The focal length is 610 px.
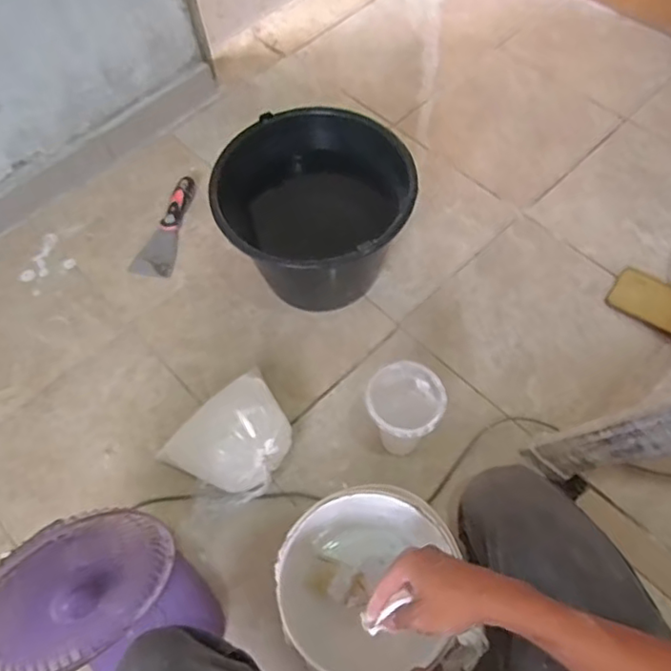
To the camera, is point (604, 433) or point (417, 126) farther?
point (417, 126)

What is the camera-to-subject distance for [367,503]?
2.265 feet

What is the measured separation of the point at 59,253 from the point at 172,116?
0.330 m

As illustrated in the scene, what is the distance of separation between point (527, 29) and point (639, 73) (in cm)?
23.5

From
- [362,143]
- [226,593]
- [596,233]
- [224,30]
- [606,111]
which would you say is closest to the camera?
[226,593]

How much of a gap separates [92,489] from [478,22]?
1116 mm

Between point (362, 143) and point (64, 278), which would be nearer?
point (362, 143)

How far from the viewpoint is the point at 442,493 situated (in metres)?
0.817

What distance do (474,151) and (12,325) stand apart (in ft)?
2.648

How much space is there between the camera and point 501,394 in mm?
867

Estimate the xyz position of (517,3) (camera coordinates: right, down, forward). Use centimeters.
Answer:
(37.3, -68.2, 125.1)

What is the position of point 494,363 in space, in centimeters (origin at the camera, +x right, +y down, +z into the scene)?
(23.2, 4.1, 89.0)

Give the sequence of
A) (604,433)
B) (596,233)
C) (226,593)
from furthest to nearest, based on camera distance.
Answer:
1. (596,233)
2. (226,593)
3. (604,433)

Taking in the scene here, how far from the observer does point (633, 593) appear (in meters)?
0.562

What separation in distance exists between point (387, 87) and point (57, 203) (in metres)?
0.645

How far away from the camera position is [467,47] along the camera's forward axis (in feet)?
3.936

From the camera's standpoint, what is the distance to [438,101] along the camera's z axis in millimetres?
1127

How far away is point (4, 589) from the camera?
55.6cm

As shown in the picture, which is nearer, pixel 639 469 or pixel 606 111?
pixel 639 469

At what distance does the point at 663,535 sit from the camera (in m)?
0.763

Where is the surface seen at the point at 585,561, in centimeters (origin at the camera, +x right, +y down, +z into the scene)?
(24.0, 21.7, 58.4)

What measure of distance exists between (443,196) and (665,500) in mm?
559

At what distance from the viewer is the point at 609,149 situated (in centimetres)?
104.4
